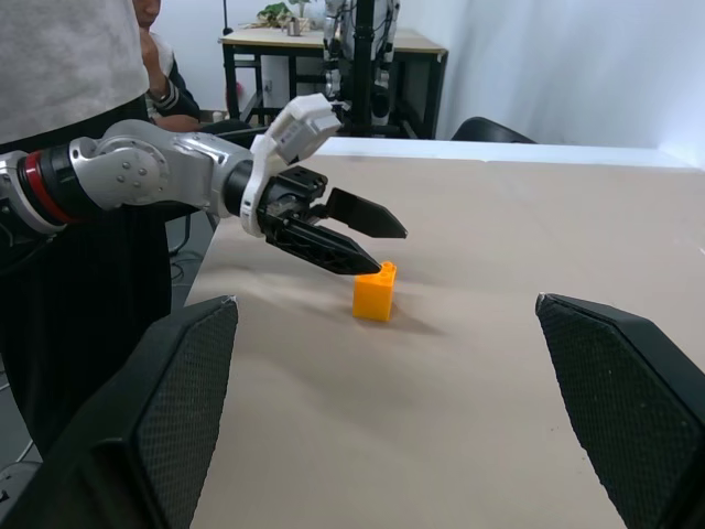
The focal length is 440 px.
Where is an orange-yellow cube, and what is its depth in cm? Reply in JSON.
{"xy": [376, 287], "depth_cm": 33.0}
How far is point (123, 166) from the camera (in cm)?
31.4
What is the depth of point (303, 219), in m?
0.342
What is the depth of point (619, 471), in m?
0.072
